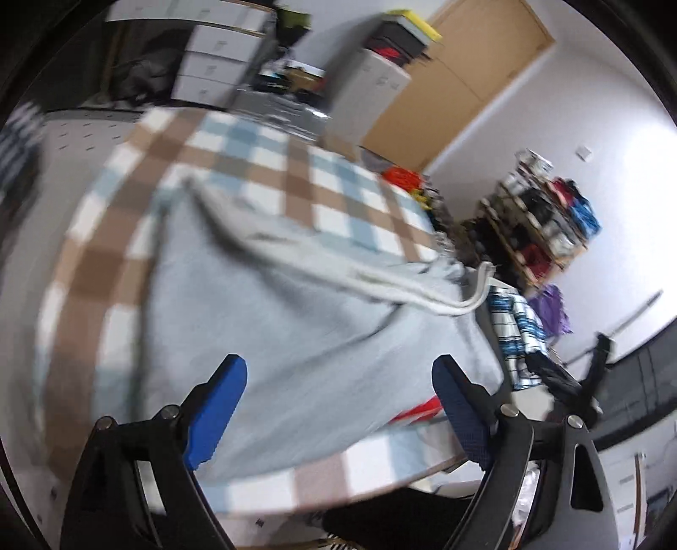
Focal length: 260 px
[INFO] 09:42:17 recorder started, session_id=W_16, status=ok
How far back from the lens is the spot at pixel column 225, row 401, in centimetres? Leave out the unit.

8.4

Estimate how far from the lens the spot at pixel column 176, row 213 is. (Unit: centimetres) Leave out the unit.

21.6

How far off is the folded grey sweatshirt located at column 305, row 339 from whoever took this picture, in centimetres? Leave out the unit.

24.9

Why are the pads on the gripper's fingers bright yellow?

They're blue, not yellow.

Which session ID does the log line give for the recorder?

The log gives the session ID as W_16.

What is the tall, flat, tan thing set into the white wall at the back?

A door.

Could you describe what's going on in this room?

A gripper is held over a table where a grey piece of fabric is spread out on a checked cover. Behind it are white drawers, a door and a crowded rack against a white wall. The view is tilted and a bit blurry.

what depth is the spot at pixel column 238, row 317 at
(Unit: centimetres) Leave out the unit.

22.3

